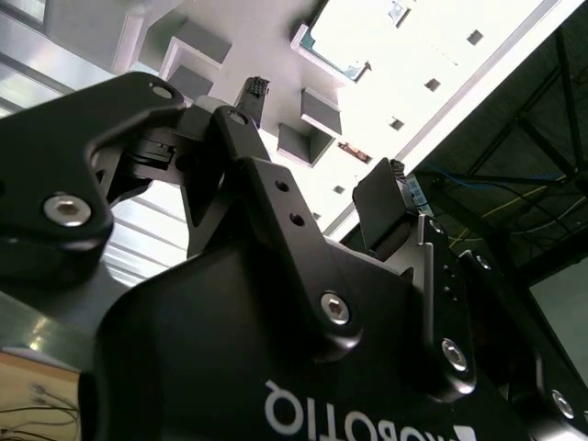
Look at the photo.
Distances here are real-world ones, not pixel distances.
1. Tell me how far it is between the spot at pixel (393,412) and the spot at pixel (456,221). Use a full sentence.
Measured point to point, the spot at pixel (393,412) and the spot at pixel (456,221) are 145.2 centimeters apart.
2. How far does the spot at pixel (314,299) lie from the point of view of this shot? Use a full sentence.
The spot at pixel (314,299) is at a depth of 6.9 centimeters.
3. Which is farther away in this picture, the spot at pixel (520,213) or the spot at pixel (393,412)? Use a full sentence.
Out of the spot at pixel (520,213) and the spot at pixel (393,412), the one further from the camera is the spot at pixel (520,213).
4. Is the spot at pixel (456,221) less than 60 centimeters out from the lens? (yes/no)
no
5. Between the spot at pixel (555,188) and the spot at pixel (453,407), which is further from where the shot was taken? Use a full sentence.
Between the spot at pixel (453,407) and the spot at pixel (555,188), the object deeper in the scene is the spot at pixel (555,188).
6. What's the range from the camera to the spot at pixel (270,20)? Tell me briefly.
The depth of the spot at pixel (270,20) is 24.3 centimeters.
